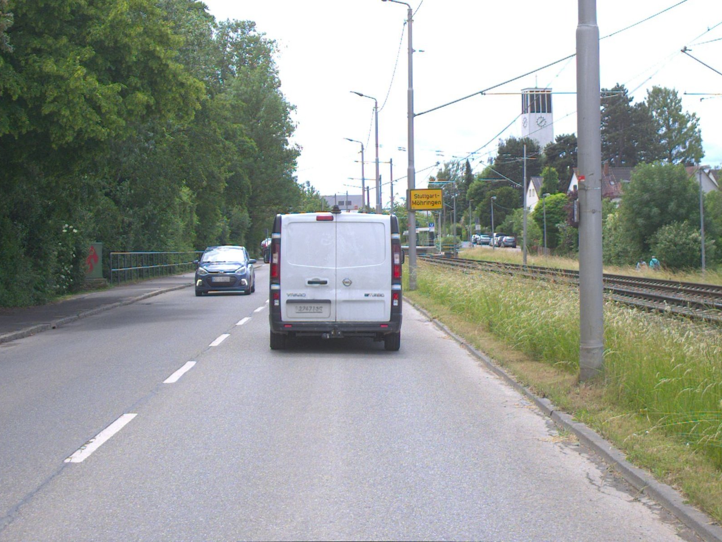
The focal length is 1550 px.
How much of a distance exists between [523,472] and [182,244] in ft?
210

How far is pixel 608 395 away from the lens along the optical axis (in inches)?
546

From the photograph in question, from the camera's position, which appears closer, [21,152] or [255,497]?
[255,497]

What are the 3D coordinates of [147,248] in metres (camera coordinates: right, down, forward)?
(-9.23, -0.97, 66.70)

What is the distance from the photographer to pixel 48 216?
41169mm

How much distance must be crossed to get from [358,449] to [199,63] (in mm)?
28351

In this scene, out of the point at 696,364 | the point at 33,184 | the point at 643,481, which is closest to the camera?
the point at 643,481

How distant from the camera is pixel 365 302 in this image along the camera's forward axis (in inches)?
807

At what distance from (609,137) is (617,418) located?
9.05 ft

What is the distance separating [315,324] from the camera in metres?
20.5

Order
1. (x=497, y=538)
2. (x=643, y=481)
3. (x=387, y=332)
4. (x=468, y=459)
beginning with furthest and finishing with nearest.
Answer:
1. (x=387, y=332)
2. (x=468, y=459)
3. (x=643, y=481)
4. (x=497, y=538)

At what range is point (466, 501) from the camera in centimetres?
939

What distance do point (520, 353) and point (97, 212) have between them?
34.7 m

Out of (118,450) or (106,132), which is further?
(106,132)

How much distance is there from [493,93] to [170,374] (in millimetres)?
29905

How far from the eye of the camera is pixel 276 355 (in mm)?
21047

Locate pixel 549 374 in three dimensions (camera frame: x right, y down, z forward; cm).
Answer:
(208, 113, 1710)

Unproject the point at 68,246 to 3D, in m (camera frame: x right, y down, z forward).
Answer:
(-8.14, -0.68, 42.97)

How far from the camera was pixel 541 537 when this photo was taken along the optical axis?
8295 millimetres

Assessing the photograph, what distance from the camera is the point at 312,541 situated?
26.6 feet

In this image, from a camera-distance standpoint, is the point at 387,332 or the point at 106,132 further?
the point at 106,132

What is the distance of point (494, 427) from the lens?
13.2m

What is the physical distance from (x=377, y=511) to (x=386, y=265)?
11577mm
